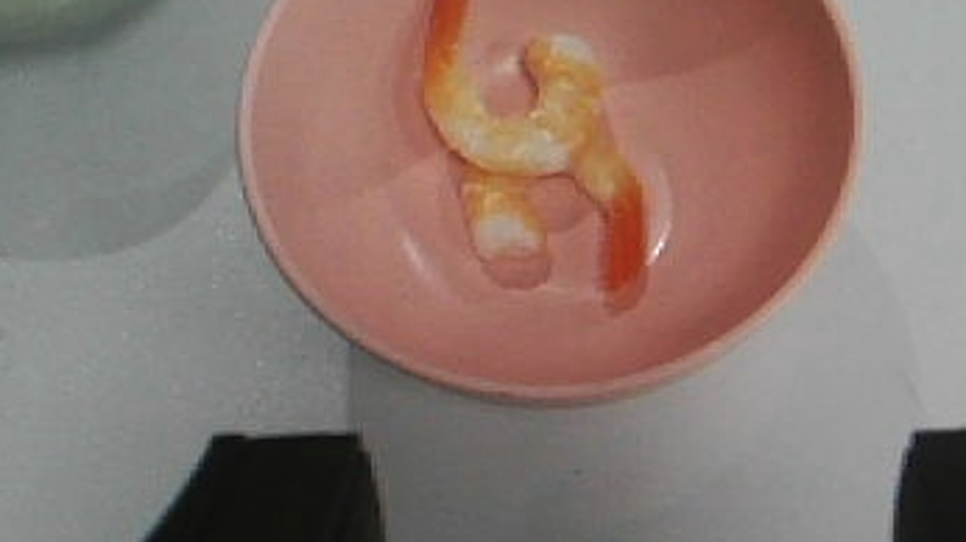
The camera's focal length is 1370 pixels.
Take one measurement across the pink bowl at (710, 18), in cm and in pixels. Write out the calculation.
True size ~ 13.2 cm
Edges: (241, 127), (858, 127)
Size in the image = 858 - 241 = 617 px
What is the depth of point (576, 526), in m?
0.315
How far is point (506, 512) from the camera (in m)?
0.317
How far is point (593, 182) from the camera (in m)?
0.337
